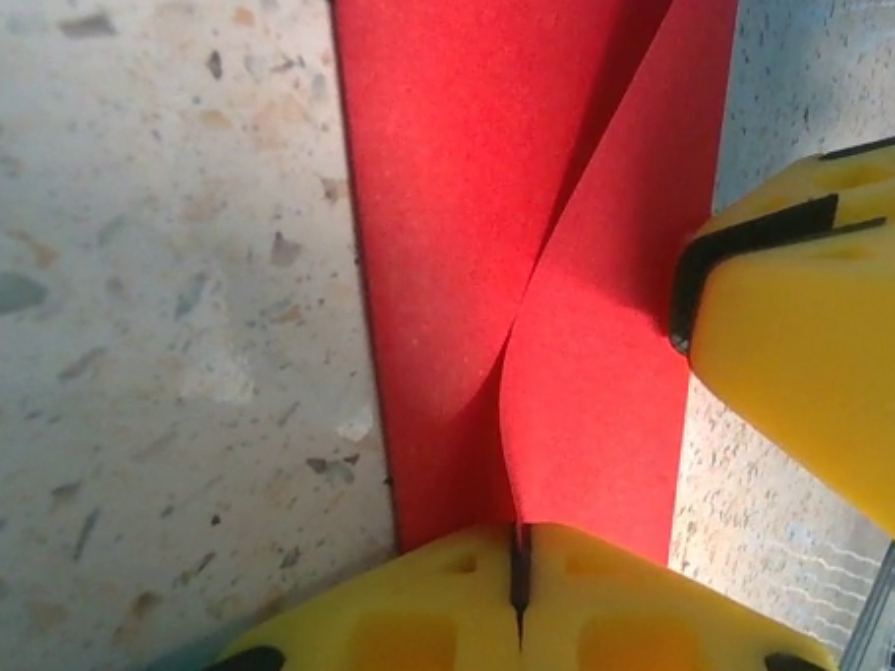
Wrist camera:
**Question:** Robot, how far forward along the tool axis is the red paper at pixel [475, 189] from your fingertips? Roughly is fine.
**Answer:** 1 centimetre

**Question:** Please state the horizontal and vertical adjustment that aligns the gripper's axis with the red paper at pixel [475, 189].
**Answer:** left 0.5 cm / up 4.5 cm

